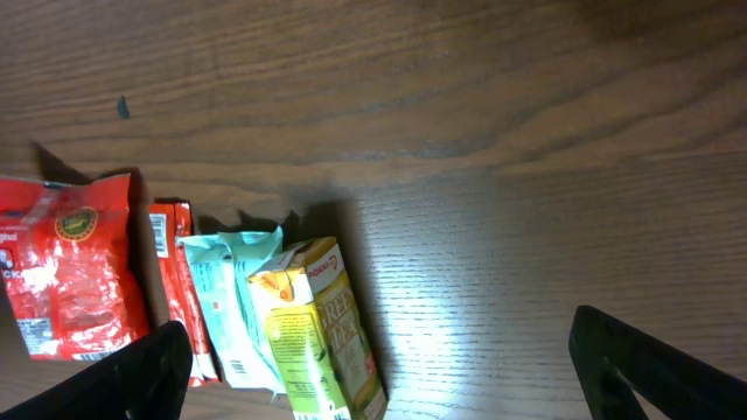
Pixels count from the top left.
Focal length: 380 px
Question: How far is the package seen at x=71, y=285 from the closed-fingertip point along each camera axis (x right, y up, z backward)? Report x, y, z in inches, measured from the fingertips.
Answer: -8.7, -0.9, -7.2

